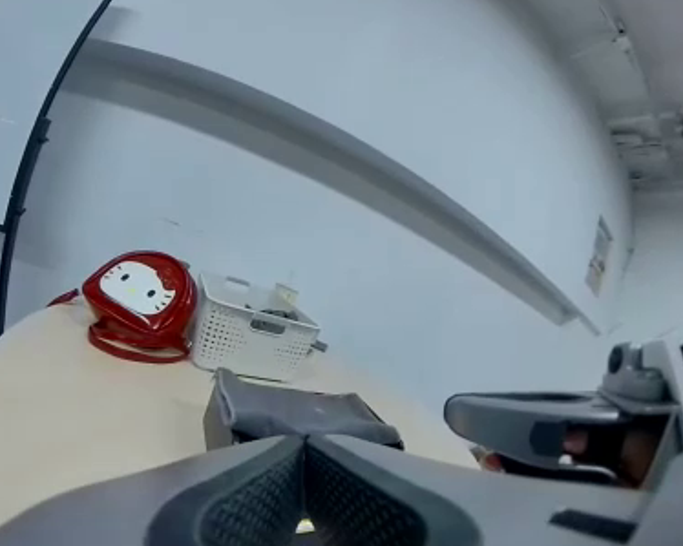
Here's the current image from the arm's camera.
camera depth of the surface at (53, 316) (mm) ... 351
the surface at (404, 238)/the surface at (304, 50) farther from lens ... surface at (404, 238)
the surface at (183, 231) camera distance (mm) ... 851
depth at the surface at (247, 320) (mm) ... 469
depth to the surface at (263, 44) (mm) ... 750
dist the surface at (53, 316) to the surface at (148, 105) (mm) ... 792
measured distance the surface at (183, 231) to the surface at (404, 238) (mm) ... 888
